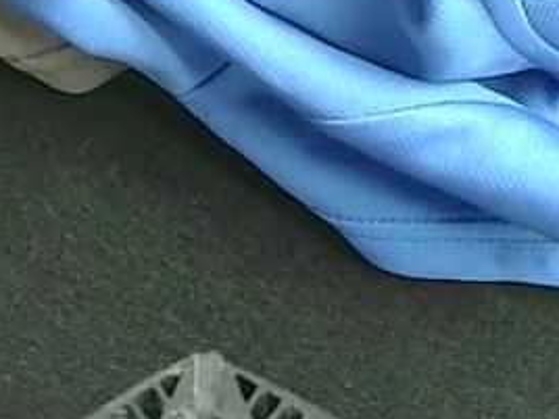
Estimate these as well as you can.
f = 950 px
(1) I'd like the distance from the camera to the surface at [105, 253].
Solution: ~27.4 centimeters
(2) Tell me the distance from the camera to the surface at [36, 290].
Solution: ~27.9 centimeters
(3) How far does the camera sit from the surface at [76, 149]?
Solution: ~26.9 centimeters
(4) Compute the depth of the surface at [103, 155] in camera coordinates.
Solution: ~26.9 centimeters
